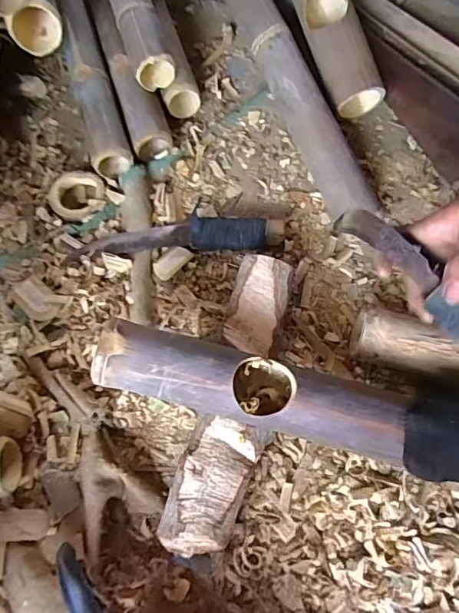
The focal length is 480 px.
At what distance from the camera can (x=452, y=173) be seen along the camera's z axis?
67.8 cm

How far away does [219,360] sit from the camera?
1.552 feet

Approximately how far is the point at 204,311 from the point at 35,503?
292 millimetres

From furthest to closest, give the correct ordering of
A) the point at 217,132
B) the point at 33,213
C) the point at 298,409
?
the point at 217,132 > the point at 33,213 > the point at 298,409

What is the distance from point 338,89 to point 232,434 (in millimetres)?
497

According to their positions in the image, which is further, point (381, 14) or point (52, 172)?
point (381, 14)

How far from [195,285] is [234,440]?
21.0 centimetres

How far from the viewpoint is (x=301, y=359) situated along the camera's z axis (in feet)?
1.918

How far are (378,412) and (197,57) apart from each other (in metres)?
0.630

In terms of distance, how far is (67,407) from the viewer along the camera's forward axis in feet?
1.833

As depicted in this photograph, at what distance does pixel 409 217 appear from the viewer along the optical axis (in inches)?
26.47

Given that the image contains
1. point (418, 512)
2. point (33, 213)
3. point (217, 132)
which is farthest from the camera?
point (217, 132)

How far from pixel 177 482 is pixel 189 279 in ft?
0.828

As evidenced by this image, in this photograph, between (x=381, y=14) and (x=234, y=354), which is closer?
(x=234, y=354)

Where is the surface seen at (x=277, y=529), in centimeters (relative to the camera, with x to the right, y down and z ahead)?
(5.2, 24.3, 51.7)

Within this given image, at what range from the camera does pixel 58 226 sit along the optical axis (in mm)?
644

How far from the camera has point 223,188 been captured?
0.679 metres

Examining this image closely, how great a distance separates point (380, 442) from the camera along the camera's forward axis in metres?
0.468

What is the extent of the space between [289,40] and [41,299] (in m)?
0.490

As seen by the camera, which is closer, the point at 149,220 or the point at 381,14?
the point at 149,220

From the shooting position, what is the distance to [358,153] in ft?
2.310

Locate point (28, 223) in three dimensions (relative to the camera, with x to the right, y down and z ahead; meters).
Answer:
(-0.276, -0.113, 0.652)

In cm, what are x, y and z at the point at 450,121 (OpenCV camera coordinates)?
(32.2, -26.9, 69.2)
